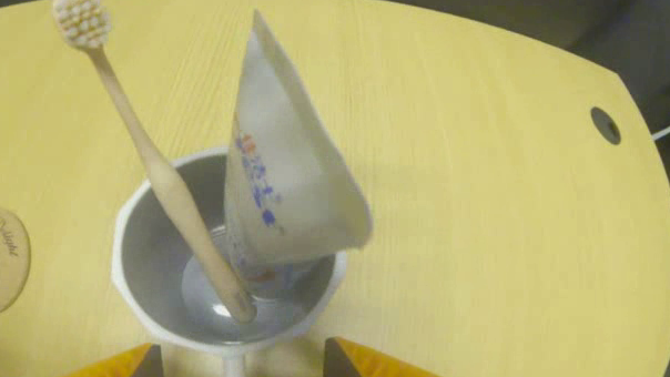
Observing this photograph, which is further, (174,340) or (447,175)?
(447,175)

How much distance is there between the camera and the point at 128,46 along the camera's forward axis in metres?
0.284

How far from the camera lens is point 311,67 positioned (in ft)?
0.985

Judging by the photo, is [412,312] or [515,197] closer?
[412,312]

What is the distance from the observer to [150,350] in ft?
0.404

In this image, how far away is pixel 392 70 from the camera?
1.036 feet

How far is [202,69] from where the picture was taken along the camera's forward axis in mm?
280

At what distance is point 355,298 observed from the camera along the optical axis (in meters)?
0.207

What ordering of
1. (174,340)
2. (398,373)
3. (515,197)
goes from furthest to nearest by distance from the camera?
(515,197), (398,373), (174,340)

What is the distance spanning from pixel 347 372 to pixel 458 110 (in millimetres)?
261

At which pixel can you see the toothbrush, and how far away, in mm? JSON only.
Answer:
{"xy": [150, 159], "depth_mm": 109}

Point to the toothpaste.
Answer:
[283,179]

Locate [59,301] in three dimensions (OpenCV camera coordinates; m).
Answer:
(-0.167, 0.084, 0.164)

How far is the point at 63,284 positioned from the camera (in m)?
0.170

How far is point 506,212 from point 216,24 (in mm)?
331

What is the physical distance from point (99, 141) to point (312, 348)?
0.226 meters

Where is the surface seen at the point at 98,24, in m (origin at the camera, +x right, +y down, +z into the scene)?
(-0.060, -0.051, 0.071)

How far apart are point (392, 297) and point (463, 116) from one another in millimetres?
188

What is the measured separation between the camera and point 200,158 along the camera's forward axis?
127 mm
